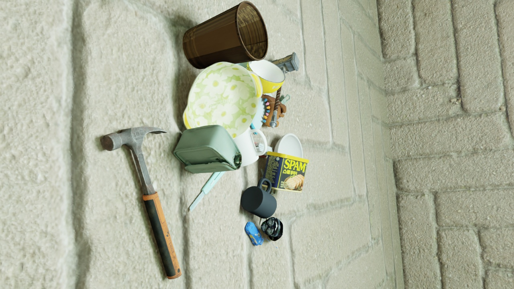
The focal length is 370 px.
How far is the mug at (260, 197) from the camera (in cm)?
101.9
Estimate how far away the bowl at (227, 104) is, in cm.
88.0
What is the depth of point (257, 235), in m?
1.000
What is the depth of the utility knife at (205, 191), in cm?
88.2
